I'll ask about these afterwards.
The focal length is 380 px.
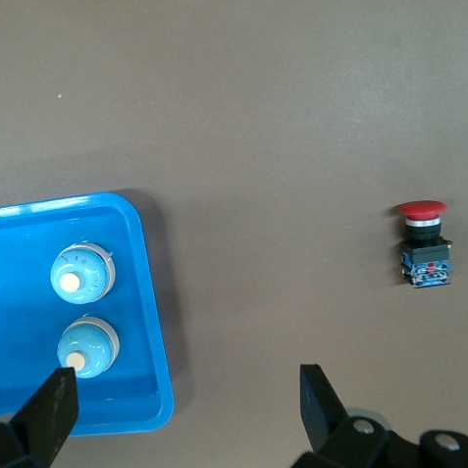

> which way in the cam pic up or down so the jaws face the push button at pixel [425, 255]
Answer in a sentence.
The gripper should go up.
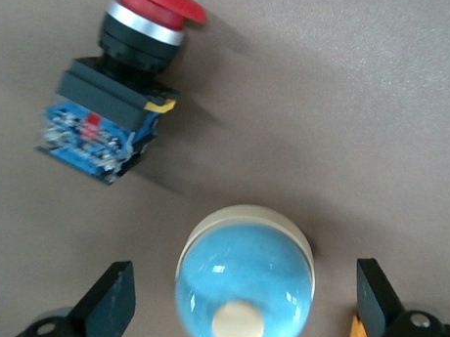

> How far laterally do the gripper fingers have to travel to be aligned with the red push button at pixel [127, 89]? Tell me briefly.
Maybe 4.1 cm to the left.
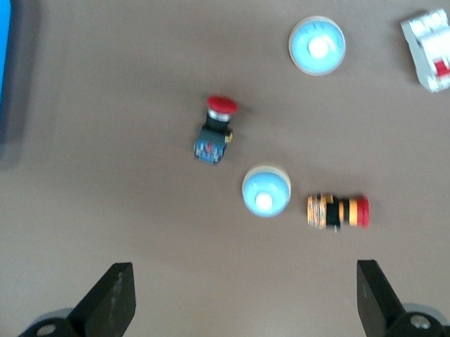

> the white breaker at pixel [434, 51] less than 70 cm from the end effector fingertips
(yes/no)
yes
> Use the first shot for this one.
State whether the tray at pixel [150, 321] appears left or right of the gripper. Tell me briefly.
Left, no doubt.
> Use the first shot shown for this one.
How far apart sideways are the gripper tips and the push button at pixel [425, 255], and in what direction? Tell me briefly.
Estimate: 20.9 cm to the right.
